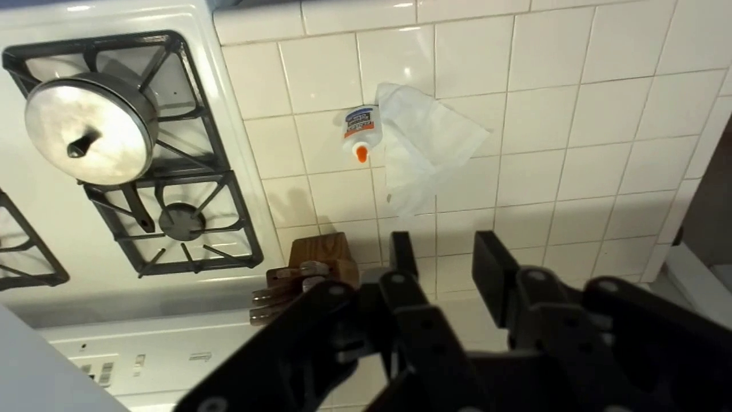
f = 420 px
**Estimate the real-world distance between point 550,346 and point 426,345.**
Around 2.7 cm.

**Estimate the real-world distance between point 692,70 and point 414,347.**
Around 78.0 cm.

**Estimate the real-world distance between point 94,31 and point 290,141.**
Around 30.2 cm.

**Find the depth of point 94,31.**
57.3 cm, roughly.

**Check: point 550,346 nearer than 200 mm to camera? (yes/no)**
yes

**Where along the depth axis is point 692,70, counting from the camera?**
Its depth is about 64.6 cm.

